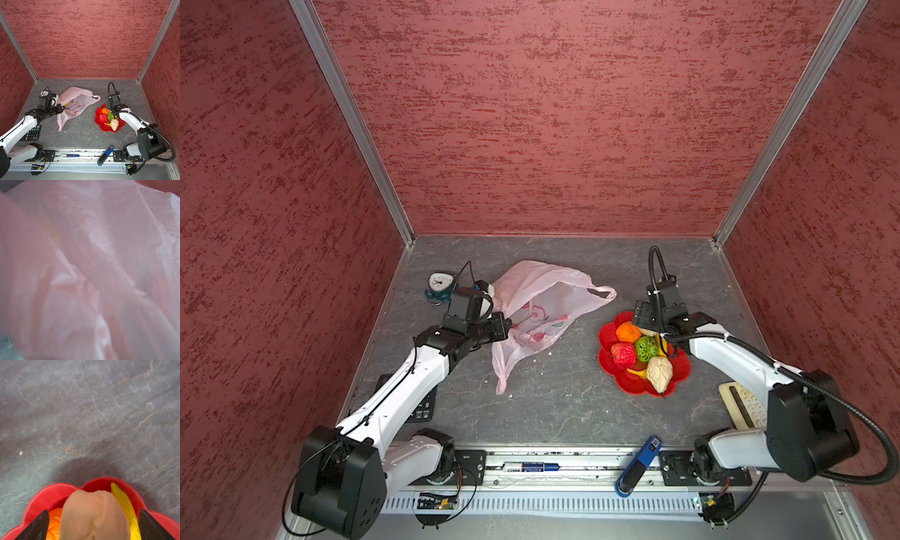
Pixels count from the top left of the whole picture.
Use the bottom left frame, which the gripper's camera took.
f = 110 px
end effector lateral offset to the plate at <46, 493> = Left: 6 cm
gripper advance to level with the plate at <46, 493> = 5 cm
